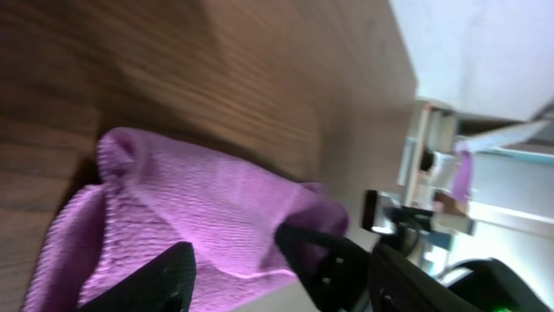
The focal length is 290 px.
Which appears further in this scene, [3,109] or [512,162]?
[512,162]

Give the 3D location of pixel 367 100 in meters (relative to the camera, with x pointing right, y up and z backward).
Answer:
(0.151, 0.093, -0.473)

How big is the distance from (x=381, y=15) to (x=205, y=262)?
1.499ft

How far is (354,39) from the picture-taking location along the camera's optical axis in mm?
378

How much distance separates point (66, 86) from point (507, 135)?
1.684 metres

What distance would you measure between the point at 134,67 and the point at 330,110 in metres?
0.251

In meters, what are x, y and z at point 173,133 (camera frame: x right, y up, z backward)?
(-0.061, 0.013, -0.168)

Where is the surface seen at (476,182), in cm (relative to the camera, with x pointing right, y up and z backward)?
(201.7, -27.1, -283.8)

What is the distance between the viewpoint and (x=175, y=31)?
157 millimetres

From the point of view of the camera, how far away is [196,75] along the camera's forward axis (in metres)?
0.174

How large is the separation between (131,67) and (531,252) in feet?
12.090

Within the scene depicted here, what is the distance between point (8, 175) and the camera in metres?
0.109

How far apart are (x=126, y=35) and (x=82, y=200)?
0.261 feet

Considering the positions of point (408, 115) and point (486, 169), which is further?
point (486, 169)

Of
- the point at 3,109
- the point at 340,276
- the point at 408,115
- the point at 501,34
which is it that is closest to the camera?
the point at 3,109

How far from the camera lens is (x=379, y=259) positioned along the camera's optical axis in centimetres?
8.5

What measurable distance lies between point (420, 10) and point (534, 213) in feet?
10.189

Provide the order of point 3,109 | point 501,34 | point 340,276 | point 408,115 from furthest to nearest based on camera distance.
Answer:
point 408,115 > point 501,34 > point 340,276 > point 3,109

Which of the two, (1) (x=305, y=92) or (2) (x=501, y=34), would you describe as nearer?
(1) (x=305, y=92)

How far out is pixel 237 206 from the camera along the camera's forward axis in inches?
8.21

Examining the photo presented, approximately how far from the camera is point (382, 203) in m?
0.274

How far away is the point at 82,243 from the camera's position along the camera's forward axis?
0.134 meters

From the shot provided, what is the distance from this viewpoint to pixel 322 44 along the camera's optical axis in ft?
0.997
